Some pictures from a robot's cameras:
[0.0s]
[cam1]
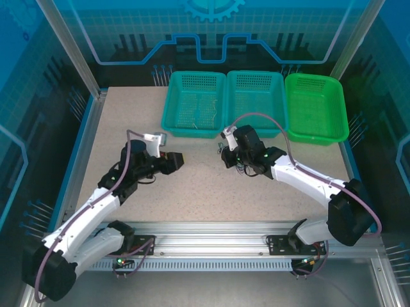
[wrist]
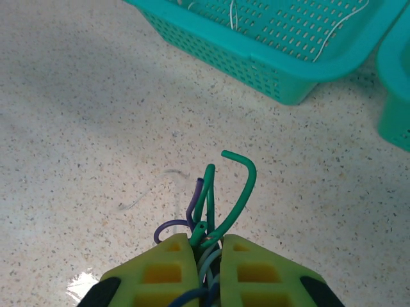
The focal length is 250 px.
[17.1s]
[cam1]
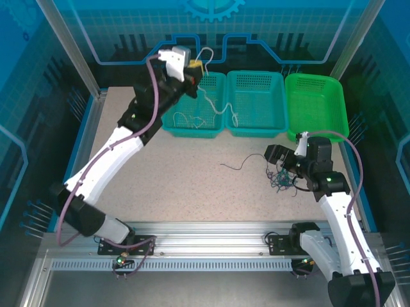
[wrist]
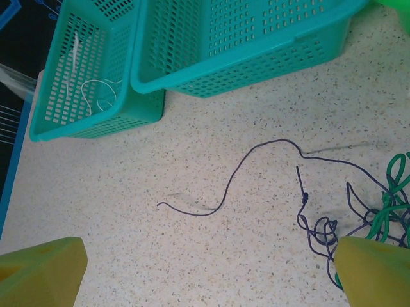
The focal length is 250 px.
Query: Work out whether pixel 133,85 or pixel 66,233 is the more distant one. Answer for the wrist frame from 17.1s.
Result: That would be pixel 66,233.
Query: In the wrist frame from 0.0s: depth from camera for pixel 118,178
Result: About 10.6 inches.
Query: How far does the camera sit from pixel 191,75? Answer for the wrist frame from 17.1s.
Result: Roughly 10.0 inches from the viewpoint.
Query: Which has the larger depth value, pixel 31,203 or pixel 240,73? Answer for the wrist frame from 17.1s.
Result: Pixel 31,203, I'd say.
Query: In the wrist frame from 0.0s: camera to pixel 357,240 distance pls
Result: 8.3 inches.
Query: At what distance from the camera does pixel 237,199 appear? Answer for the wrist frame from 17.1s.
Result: Estimated at 12.0 inches.
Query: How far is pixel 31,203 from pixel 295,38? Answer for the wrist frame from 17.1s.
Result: Close to 26.2 inches.
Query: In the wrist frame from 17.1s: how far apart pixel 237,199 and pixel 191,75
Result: Straight line: 6.1 inches.
